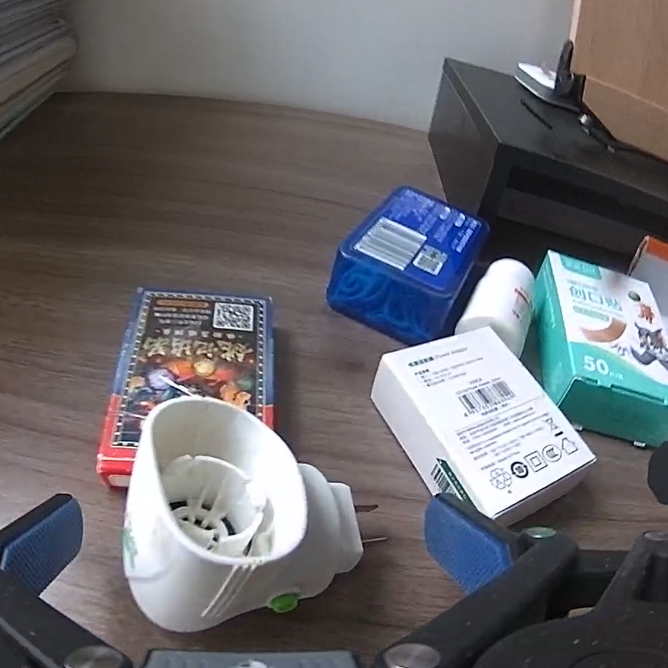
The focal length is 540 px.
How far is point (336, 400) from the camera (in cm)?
21.9
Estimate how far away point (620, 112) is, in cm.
25.8
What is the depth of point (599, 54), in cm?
25.1
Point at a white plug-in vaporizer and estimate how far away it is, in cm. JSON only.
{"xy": [231, 526], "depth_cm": 12.7}
